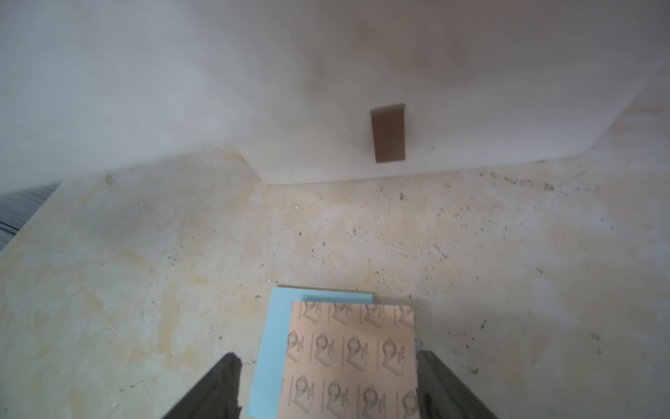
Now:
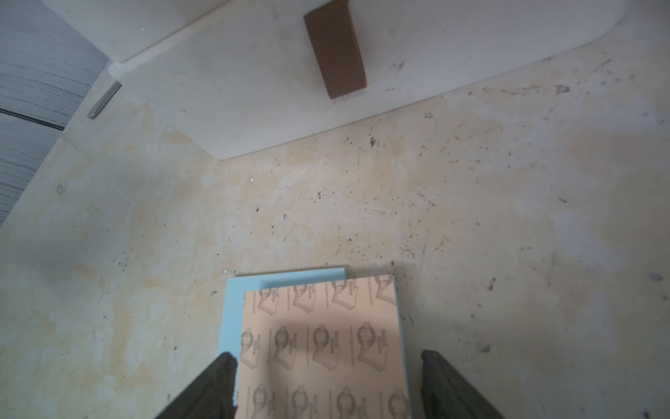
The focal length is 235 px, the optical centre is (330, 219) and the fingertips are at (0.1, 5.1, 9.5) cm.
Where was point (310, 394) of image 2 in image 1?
[342, 386]
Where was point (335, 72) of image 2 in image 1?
[384, 147]
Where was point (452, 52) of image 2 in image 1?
[470, 148]
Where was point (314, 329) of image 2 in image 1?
[349, 338]
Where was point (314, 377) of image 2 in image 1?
[347, 374]
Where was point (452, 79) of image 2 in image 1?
[469, 162]
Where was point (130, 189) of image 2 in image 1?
[181, 193]
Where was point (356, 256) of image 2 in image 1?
[382, 287]
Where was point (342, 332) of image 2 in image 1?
[371, 344]
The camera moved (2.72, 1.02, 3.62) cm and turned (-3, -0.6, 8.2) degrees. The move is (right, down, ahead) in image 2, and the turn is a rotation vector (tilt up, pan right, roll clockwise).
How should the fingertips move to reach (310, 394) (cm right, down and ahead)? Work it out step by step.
Match in image 1: (342, 386)
Lens distortion: small
With the camera's turn undone = (342, 386) rotated by (3, 0.6, -8.2) degrees = (366, 365)
Shift in x = 366 - 310 = 56 px
Pixels from centre = 366 - 330 = 36 px
Depth = (focal length * move right - pixels from centre * move ahead) / shift = (235 * 2.72 - 36 * 3.62) / 56 = (639.2 - 130.32) / 56 = 508.88 / 56 = 9.1 cm
Right of the camera ~ -0.8 cm
Down from the camera ~ 6.3 cm
Offset = (right, down, depth) - fingertips = (-0.8, 6.3, 9.1) - (0.1, 5.1, 9.5) = (-0.9, 1.2, -0.4) cm
Is that point where the fingertips would close? yes
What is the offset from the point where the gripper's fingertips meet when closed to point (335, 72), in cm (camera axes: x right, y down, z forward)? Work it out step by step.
Match in image 1: (384, 147)
Lens distortion: small
With the camera's turn undone = (384, 147) rotated by (3, 0.6, -8.2) degrees = (376, 126)
Shift in y = 126 - 72 = 54 px
Pixels from centre = 126 - 219 = -93 px
Depth = (focal length * move down - pixels from centre * move ahead) / shift = (235 * 1.02 - (-93) * 3.62) / 54 = (239.7 - (-336.66)) / 54 = 576.36 / 54 = 10.7 cm
Right of the camera ~ 0.2 cm
Down from the camera ~ -6.2 cm
Offset = (right, down, depth) - fingertips = (0.2, -6.2, 10.7) - (0.1, 5.1, 9.5) = (0.1, -11.3, 1.2) cm
Is that point where the fingertips would close? no
